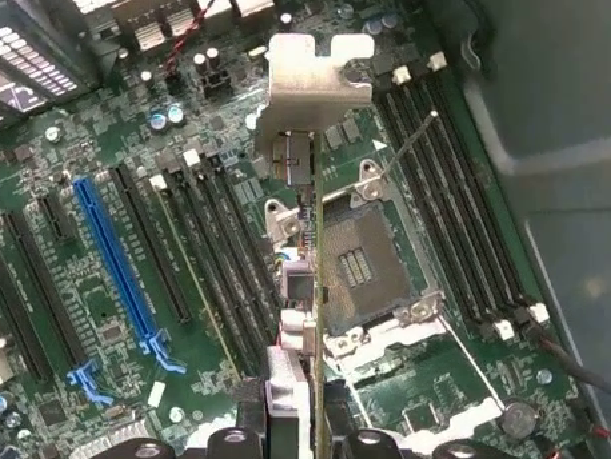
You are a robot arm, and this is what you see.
What distance is there between the processor socket at <363, 264> and the motherboard at <104, 179>?
about 14.6 cm
Find the depth of the processor socket at <363, 264>.
about 28.8 cm
What is the depth value of the spot at <115, 75>?
about 27.4 cm
Let me know the depth of the spot at <62, 48>.
about 21.7 cm
The motherboard at <104, 179> — depth?
about 27.2 cm
